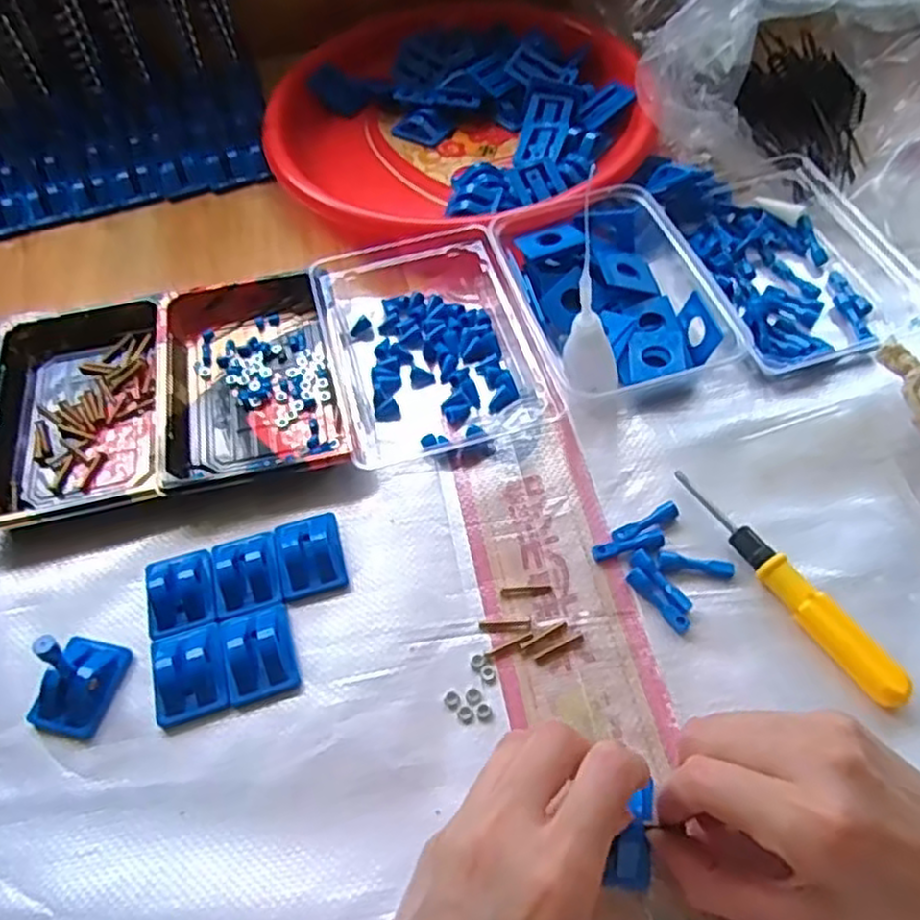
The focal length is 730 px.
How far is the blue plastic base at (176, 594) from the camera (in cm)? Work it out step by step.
Opposite edges: (207, 551), (152, 639)
True size ~ 5.4 cm
Size in the image = sqrt((207 - 152)**2 + (639 - 551)**2) = 104 px
Depth = focal length * true size / size in the image = 730 * 5.4 / 104 = 37.9 cm
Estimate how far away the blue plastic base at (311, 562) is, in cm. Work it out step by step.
Opposite edges: (303, 519), (319, 595)
True size ~ 4.2 cm
Size in the image = sqrt((319 - 303)**2 + (595 - 519)**2) = 78 px
Depth = focal length * true size / size in the image = 730 * 4.2 / 78 = 39.3 cm
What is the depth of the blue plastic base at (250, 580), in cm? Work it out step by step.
Opposite edges: (241, 539), (252, 610)
True size ~ 3.7 cm
Size in the image = sqrt((252 - 241)**2 + (610 - 539)**2) = 72 px
Depth = focal length * true size / size in the image = 730 * 3.7 / 72 = 37.5 cm
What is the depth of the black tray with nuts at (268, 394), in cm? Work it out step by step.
Opposite edges: (257, 280), (256, 473)
True size ~ 11.9 cm
Size in the image = sqrt((257 - 256)**2 + (473 - 280)**2) = 193 px
Depth = focal length * true size / size in the image = 730 * 11.9 / 193 = 45.0 cm
